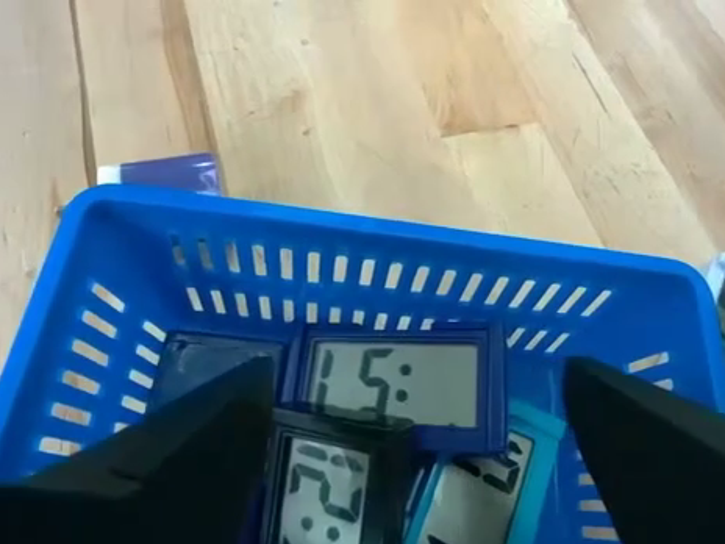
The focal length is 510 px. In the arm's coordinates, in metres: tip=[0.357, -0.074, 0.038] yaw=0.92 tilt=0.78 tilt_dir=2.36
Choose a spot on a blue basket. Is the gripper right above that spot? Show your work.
Blue basket: pixel (128, 249)
Spot straight below the gripper: (402, 400)
Offset right in the picture ≈ -0.070 m
Offset up in the picture ≈ 0.032 m
Picture right, in the arm's axes = (cos(yaw), sin(yaw)) = (cos(0.92), sin(0.92)) = (0.606, 0.796)
Picture up, in the arm's axes = (-sin(yaw), cos(yaw)) = (-0.796, 0.606)
Move = offset right × picture right + offset up × picture up = -0.070 × (0.606, 0.796) + 0.032 × (-0.796, 0.606) = (-0.068, -0.036) m
New position = tip + move = (0.357, -0.074) + (-0.068, -0.036) = (0.289, -0.110) m
Length of the move = √((-0.068)² + (-0.036)²) = 0.077 m
Lined up (within 0.02 m)? 0.077 ≥ 0.02, so no
